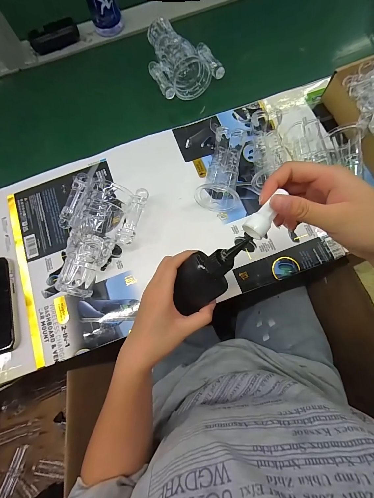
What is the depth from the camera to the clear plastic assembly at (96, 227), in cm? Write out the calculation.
Edge pixels: (112, 182), (73, 296)
True size across the view ≈ 19.3 cm
Size in the image = √((112 − 73)² + (296 − 182)²) = 120 px
Focal length ≈ 240 px
Distance from the camera = focal length × true size ÷ size in the image = 240 × 19.3 ÷ 120 = 38.6 cm
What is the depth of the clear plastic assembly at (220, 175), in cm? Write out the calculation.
Edge pixels: (224, 127), (216, 212)
True size across the view ≈ 14.7 cm
Size in the image = √((224 − 216)² + (212 − 127)²) = 85 px
Distance from the camera = focal length × true size ÷ size in the image = 240 × 14.7 ÷ 85 = 41.5 cm
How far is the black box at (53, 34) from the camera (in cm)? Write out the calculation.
Edge pixels: (30, 46), (77, 26)
True size across the view ≈ 11.6 cm
Size in the image = √((77 − 30)² + (46 − 26)²) = 51 px
Distance from the camera = focal length × true size ÷ size in the image = 240 × 11.6 ÷ 51 = 54.6 cm
